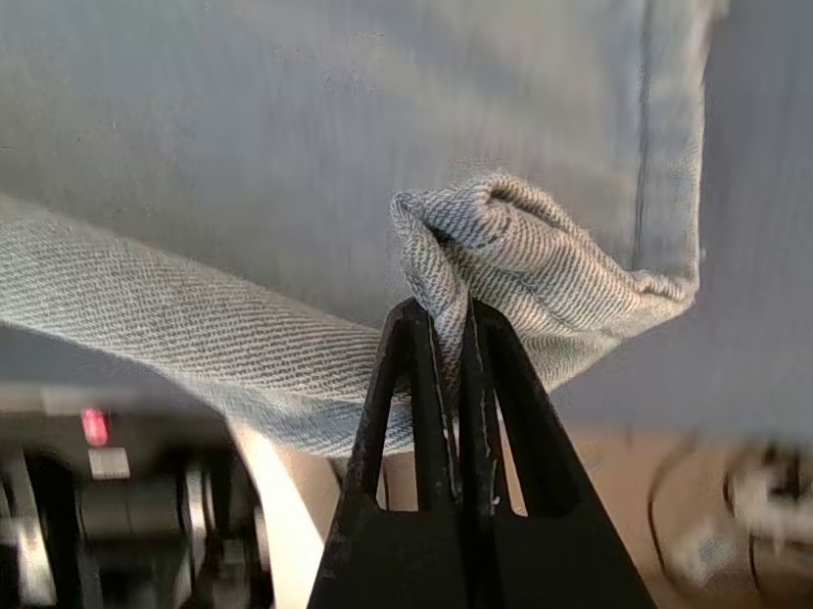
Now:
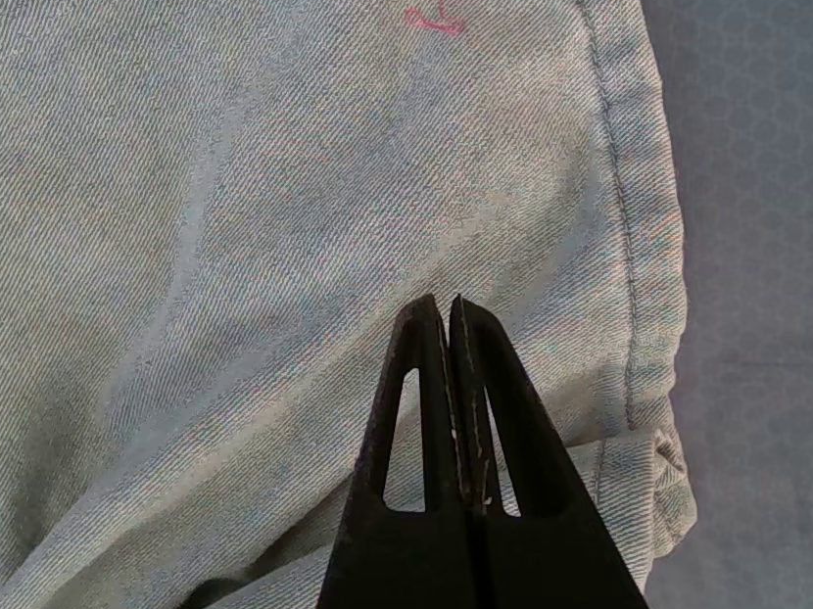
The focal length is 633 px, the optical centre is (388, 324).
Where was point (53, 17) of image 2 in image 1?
out of view
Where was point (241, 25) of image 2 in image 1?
out of view
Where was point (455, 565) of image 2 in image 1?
on the gripper
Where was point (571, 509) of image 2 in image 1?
on the gripper
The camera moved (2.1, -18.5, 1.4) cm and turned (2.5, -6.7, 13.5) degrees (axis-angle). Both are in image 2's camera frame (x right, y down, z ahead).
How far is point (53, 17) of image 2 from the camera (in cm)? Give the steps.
Match in image 1: out of view, so can't triangulate
Estimated depth ≈ 16.9 cm
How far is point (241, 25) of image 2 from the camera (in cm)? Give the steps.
Match in image 1: out of view, so can't triangulate
Estimated depth ≈ 17.4 cm
